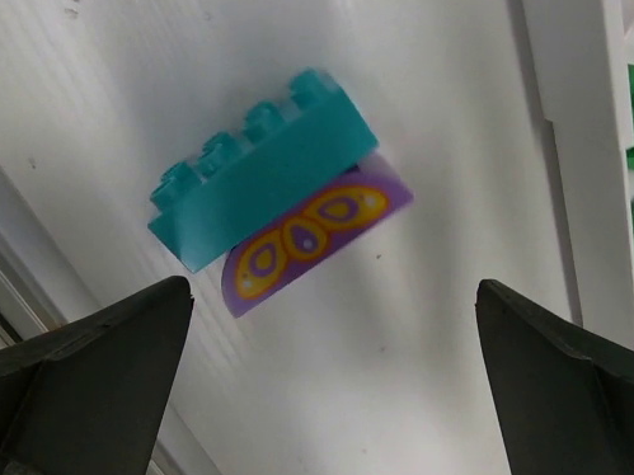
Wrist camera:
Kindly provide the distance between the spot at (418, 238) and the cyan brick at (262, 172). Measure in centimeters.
Close to 7.1 cm.
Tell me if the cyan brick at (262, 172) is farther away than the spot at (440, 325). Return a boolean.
false
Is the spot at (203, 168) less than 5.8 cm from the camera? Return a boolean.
false
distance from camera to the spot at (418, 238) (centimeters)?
Estimated at 17.8 cm.
